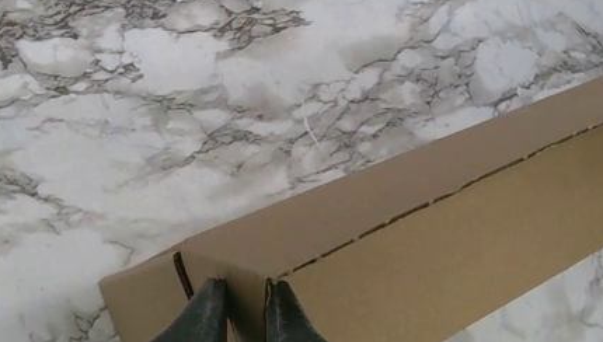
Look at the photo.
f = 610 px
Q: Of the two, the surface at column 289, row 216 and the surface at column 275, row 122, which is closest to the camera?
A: the surface at column 289, row 216
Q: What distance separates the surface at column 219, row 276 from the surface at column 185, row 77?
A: 24.1 cm
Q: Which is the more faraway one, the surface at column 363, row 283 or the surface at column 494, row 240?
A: the surface at column 494, row 240
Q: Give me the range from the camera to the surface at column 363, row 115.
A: 42.5 cm
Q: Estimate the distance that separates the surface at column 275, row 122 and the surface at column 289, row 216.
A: 21.8 cm
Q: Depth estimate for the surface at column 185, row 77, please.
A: 37.3 cm
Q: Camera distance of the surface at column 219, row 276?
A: 15.2 cm
